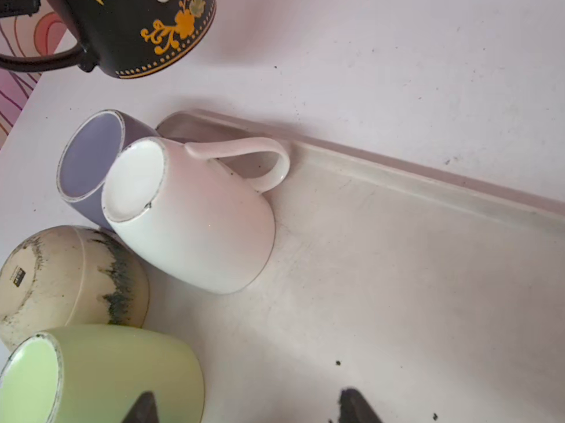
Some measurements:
Shove the green mug at (76,375) away from the cream mug at (192,216): does it go right or left in this picture?
=> left
Starting your eye at the cream mug at (192,216) in the image and moving it to the green mug at (76,375), does your gaze move left or right?
=> left
If y increases upward from the bottom of the image, is the y of the purple mug at (110,129) minus the y of the green mug at (76,375) positive or negative?
=> positive
Would telling the robot to swing its gripper leftward in the camera frame send it toward it or away from it, with respect to the purple mug at (110,129)?
=> toward it
Is the sign of range_to(the green mug at (76,375)) minus range_to(the purple mug at (110,129)) negative or positive?
=> negative
